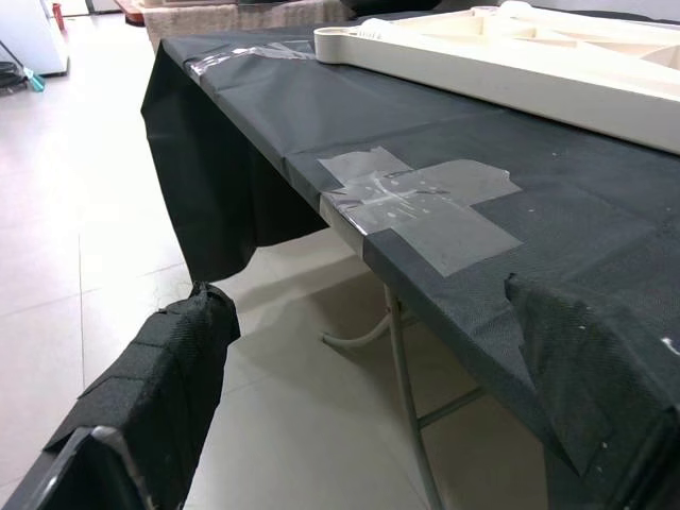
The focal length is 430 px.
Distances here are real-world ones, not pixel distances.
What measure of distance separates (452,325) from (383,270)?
0.182 feet

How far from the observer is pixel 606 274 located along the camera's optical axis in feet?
0.669

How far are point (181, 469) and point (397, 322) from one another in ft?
2.062

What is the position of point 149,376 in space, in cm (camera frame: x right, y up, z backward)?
(-3.2, -1.9, -6.7)

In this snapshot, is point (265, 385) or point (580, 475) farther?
point (265, 385)

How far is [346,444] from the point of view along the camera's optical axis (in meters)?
0.852

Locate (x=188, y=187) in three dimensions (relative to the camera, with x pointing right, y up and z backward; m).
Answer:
(-0.329, 0.134, -0.862)

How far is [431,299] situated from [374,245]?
5.0 cm

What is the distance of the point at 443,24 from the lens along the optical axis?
2.212 ft

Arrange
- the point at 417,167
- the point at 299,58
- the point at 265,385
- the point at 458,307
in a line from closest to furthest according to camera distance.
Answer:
the point at 458,307, the point at 417,167, the point at 299,58, the point at 265,385

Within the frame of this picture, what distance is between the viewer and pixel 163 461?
0.223 feet

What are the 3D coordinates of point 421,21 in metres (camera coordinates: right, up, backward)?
(0.103, 0.352, -0.654)

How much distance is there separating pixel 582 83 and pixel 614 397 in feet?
1.205

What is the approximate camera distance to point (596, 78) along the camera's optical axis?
1.178 ft

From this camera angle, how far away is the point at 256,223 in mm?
985

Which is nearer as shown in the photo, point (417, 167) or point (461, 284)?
point (461, 284)

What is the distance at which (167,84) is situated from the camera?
2.454ft

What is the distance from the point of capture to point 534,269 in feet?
0.688

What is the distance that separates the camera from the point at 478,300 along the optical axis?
0.194m

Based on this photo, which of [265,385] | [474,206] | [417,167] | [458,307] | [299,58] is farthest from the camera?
[265,385]

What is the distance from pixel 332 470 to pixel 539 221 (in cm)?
72.4

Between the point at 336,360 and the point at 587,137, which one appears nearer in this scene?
the point at 587,137

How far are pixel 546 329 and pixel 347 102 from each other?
0.393 metres
